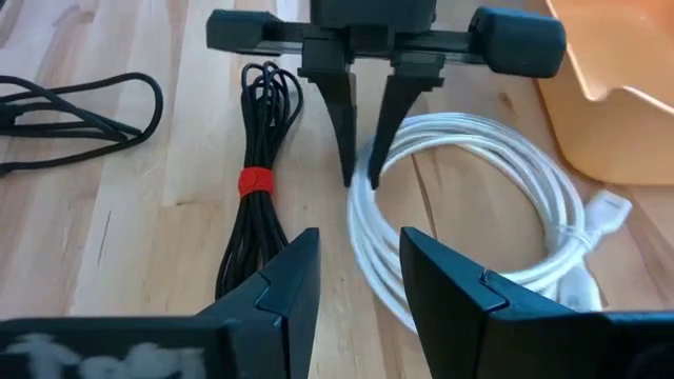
Q1. up or down in the picture so the gripper points at the orange tray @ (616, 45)
1. down 2. up
A1. 2

Q2. How far is the orange tray beyond where the jaws currently end, along the gripper axis?
1. 22.4 inches 2. 37.1 inches 3. 13.6 inches 4. 8.2 inches
A2. 4

Q3. Checking alignment with the orange tray: does the arm go left or right?
1. right 2. left
A3. 1

